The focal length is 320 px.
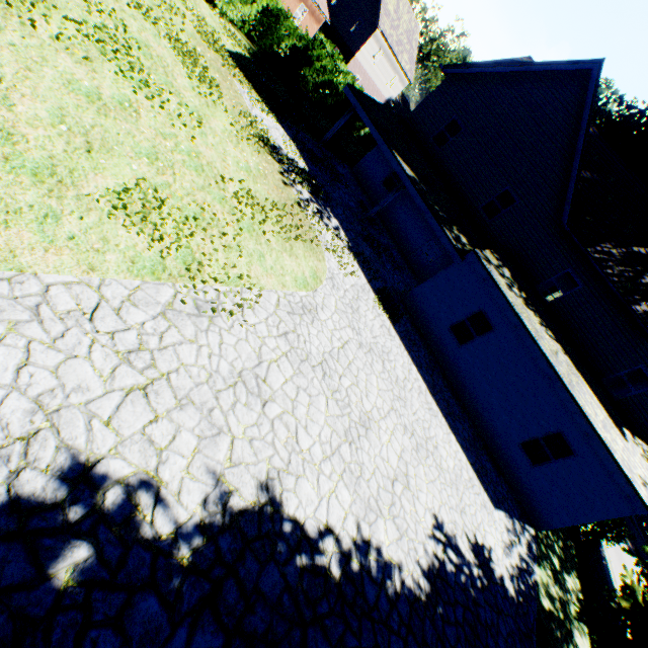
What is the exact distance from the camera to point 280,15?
1745 centimetres

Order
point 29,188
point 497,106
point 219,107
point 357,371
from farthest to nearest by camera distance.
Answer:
point 497,106 → point 219,107 → point 357,371 → point 29,188

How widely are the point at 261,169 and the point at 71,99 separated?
5.28m

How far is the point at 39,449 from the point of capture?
3.10 m

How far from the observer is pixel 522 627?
7824mm

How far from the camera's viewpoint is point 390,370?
9711 millimetres

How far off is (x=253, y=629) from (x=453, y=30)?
7156 cm

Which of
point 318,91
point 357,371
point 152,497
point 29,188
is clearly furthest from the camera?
point 318,91

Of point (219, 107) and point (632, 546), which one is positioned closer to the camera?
point (219, 107)

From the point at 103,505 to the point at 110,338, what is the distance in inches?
75.8

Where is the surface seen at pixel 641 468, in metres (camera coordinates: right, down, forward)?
(11.50, 5.23, 11.74)

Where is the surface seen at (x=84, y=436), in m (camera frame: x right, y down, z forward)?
(-2.52, 1.19, 3.41)

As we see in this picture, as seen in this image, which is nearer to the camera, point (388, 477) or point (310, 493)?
point (310, 493)

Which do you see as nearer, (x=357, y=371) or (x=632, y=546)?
(x=357, y=371)

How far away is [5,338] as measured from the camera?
11.0 feet

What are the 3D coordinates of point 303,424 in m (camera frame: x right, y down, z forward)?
(-0.38, 1.82, 5.86)

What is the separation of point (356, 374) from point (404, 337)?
4.49 m

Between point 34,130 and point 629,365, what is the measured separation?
20.4 m

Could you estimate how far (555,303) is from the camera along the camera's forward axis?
50.7 ft

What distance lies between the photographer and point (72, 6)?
23.7 feet

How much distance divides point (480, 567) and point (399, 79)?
51.8 m

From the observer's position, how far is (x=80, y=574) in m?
2.88

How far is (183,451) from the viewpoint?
408 centimetres
